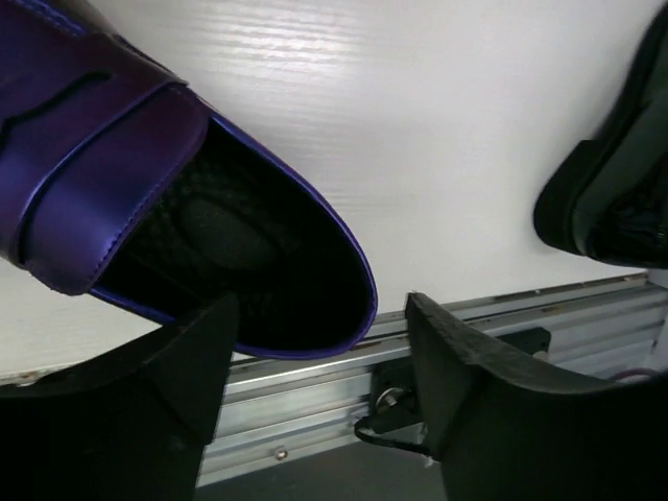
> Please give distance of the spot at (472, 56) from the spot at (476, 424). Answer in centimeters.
~27.0 cm
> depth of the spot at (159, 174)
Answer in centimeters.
~12.2 cm
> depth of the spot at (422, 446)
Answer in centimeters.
~38.2 cm
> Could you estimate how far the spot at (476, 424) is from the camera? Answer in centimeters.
~7.8 cm
